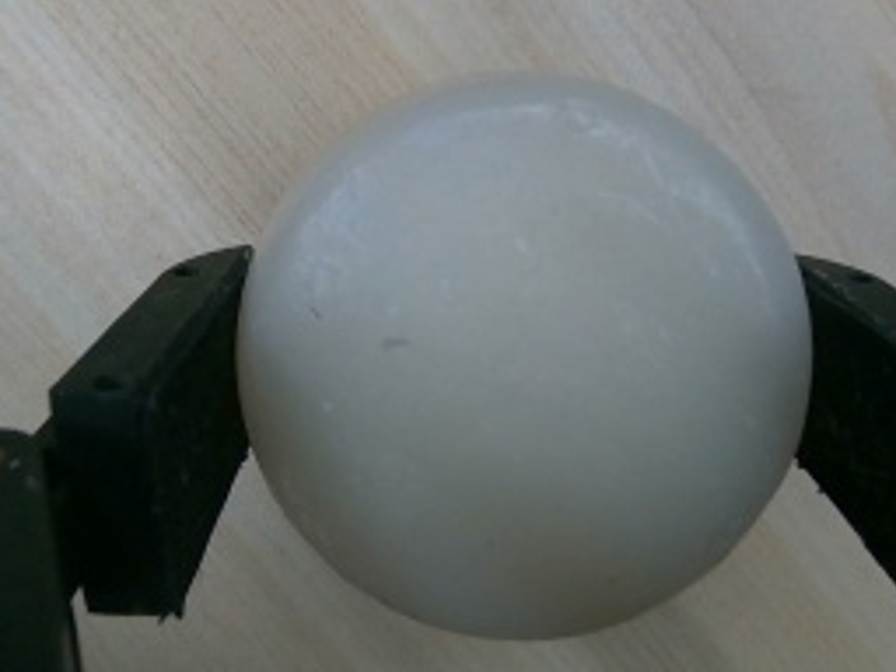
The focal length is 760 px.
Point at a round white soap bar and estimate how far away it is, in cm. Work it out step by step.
Pixel: (523, 330)
Endpoints: (325, 556), (723, 158)
Size in the image = √((723 − 325)² + (556 − 158)²) = 563 px
True size ≈ 6.2 cm
Depth = focal length × true size ÷ size in the image = 760 × 6.2 ÷ 563 = 8.4 cm
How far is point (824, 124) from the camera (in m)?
0.144
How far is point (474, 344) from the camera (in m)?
0.077
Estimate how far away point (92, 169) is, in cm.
13.7
